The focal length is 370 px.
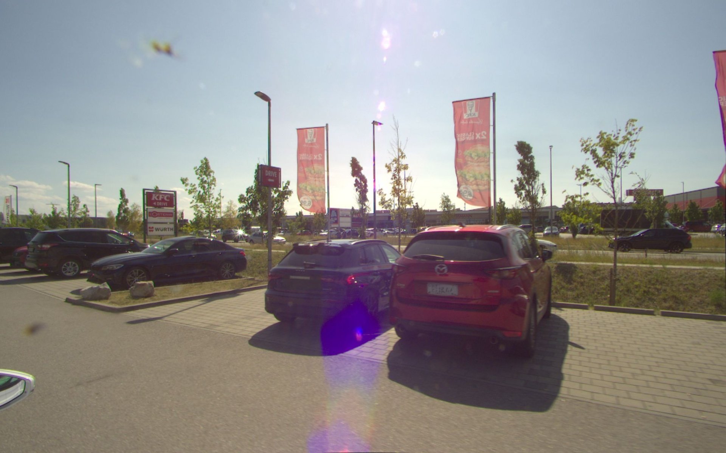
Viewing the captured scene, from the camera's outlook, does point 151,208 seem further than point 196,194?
Yes

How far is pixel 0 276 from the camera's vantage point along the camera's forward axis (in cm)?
1304

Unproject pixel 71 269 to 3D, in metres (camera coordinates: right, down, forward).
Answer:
(-10.21, 1.23, 12.99)

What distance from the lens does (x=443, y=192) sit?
43.9m

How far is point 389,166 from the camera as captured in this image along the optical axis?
1403 cm

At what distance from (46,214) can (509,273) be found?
199 ft

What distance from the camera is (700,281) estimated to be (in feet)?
40.9

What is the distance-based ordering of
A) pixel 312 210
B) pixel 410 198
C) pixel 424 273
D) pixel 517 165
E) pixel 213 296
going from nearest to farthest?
pixel 424 273 < pixel 213 296 < pixel 410 198 < pixel 312 210 < pixel 517 165

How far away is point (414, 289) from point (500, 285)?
1.00m

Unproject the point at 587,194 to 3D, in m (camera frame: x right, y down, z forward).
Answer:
(6.76, -1.12, 11.19)

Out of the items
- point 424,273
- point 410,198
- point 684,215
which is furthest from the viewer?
point 684,215

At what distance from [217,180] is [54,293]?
13342mm

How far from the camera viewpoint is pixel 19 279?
40.6 feet

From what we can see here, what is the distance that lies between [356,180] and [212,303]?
18.5 metres

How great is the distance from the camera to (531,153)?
66.2 feet

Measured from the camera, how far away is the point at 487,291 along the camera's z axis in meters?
4.17

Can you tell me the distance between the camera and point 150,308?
25.4 ft

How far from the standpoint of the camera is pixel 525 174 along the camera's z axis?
20555 millimetres

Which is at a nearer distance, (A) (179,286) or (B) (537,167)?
(A) (179,286)

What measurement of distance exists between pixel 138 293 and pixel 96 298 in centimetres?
85

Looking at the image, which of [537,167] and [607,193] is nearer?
[607,193]

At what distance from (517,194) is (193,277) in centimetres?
1694

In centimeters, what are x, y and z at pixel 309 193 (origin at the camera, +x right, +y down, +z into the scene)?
(-252, -180, 1744)
